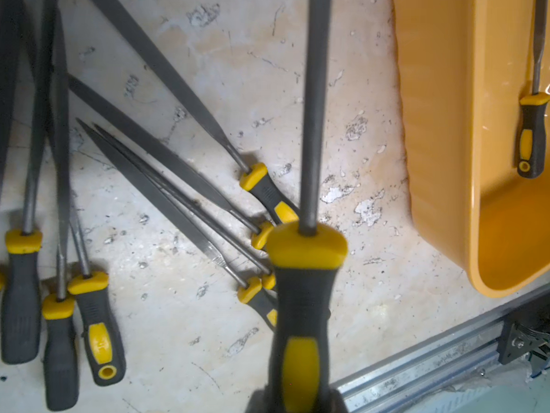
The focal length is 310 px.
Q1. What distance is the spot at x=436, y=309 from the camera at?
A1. 11.0 inches

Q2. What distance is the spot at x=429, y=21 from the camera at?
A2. 5.7 inches

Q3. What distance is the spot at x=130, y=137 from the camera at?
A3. 6.0 inches

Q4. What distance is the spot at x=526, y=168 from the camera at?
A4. 9.2 inches

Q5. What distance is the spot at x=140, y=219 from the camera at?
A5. 6.6 inches

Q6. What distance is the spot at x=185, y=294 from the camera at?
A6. 7.4 inches

